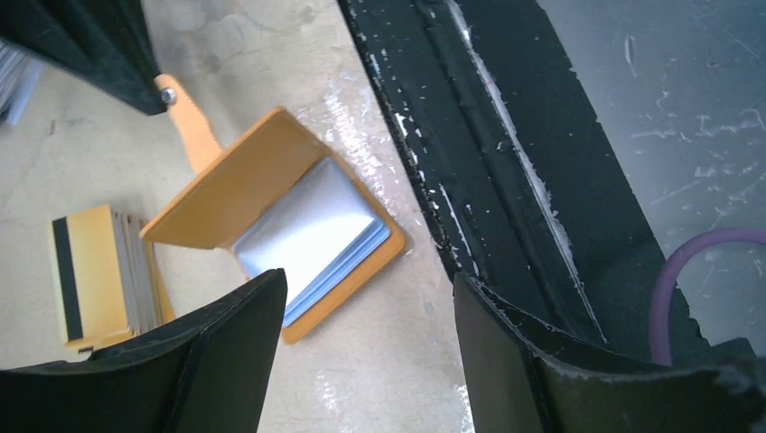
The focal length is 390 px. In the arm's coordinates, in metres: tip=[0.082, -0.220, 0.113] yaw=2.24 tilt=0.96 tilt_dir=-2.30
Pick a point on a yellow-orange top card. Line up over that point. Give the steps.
Yellow-orange top card: pixel (89, 271)
Going straight down, the gripper lands at: (413, 273)
Error right in the picture ≈ -0.216 m
Error up in the picture ≈ 0.000 m
Picture right, in the arm's axes = (cos(yaw), sin(yaw)) = (cos(2.24), sin(2.24)) = (-0.620, 0.784)
Picture up, in the arm's axes = (-sin(yaw), cos(yaw)) = (-0.784, -0.620)
Move = error right × picture right + error up × picture up = -0.216 × (-0.620, 0.784) + 0.000 × (-0.784, -0.620) = (0.134, -0.169) m
Target = tip + move = (0.082, -0.220) + (0.134, -0.169) = (0.216, -0.389) m
Distance to move = √(0.134² + (-0.169)²) = 0.216 m
Lined up already (within 0.02 m)? 0.216 ≥ 0.02, so no
